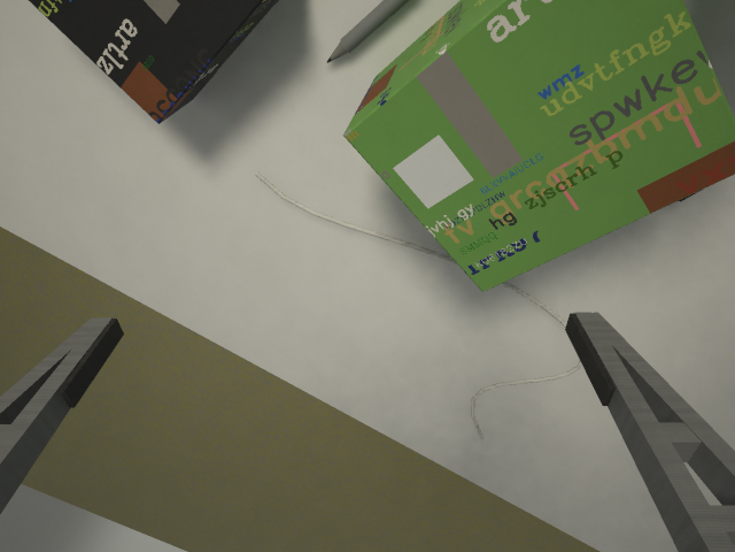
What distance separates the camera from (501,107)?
0.505ft

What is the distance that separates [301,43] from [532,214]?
0.143 m

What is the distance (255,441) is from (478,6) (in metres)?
2.448

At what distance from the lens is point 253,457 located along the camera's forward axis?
2449 mm

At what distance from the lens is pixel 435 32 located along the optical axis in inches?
7.26

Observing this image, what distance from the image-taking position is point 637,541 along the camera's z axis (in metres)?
0.490

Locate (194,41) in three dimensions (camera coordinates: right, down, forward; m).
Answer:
(-0.076, -0.102, 0.196)

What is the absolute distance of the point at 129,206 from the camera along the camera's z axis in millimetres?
314

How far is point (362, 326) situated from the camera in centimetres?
34.9

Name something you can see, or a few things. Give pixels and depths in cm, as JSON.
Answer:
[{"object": "box", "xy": [544, 125], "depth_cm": 15.5}]

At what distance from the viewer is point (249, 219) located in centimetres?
30.2

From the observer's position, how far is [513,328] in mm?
322

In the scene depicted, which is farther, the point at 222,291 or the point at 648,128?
the point at 222,291

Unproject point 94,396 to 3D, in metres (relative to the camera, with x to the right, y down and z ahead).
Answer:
(-1.422, 0.626, 2.332)

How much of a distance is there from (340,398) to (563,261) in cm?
23.8

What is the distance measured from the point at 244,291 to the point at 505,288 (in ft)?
0.641

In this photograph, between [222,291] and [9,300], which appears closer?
[222,291]
